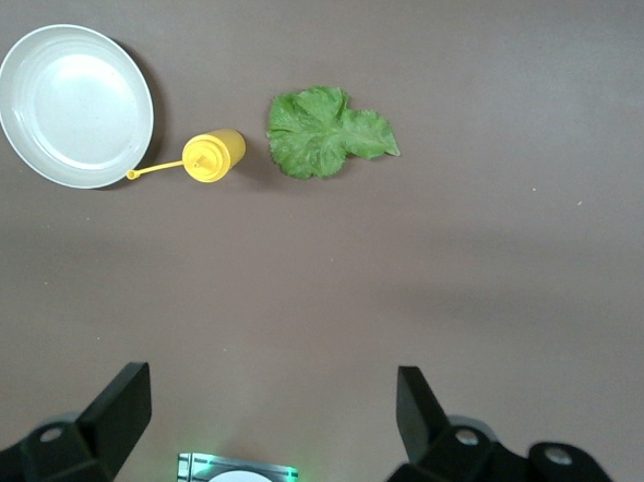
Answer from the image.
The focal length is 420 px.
If someone at the camera is told to take the leftmost of the two, which do they pick, the yellow squeeze bottle at (211, 154) or the leaf?
A: the leaf B: the yellow squeeze bottle
B
From the camera's view, which way should the yellow squeeze bottle at (211, 154) not be slid if it is meant to get closer to the leaf sideways: left or right?
A: left B: right
A
